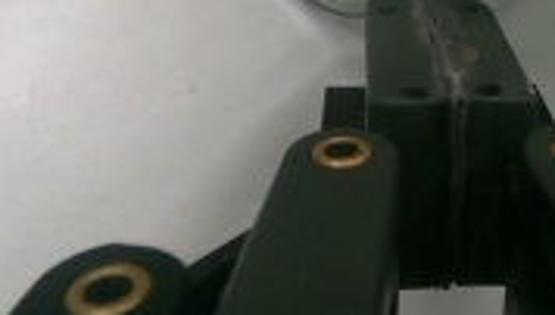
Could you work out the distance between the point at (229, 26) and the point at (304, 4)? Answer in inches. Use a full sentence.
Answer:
Going straight from the point at (229, 26) to the point at (304, 4) covers 0.6 in.
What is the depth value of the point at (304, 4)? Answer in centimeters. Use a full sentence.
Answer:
The camera is separated from the point at (304, 4) by 13.0 cm.
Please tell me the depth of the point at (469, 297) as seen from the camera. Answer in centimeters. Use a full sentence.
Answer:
Seen from the camera, the point at (469, 297) lies at a depth of 10.5 cm.
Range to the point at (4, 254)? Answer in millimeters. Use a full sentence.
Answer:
Along the camera's viewing axis, the point at (4, 254) is 110 mm out.
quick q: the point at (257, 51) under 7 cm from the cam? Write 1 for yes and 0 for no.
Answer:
0
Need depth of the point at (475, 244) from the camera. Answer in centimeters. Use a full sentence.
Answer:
Looking through the camera, the point at (475, 244) is about 6.6 cm away.
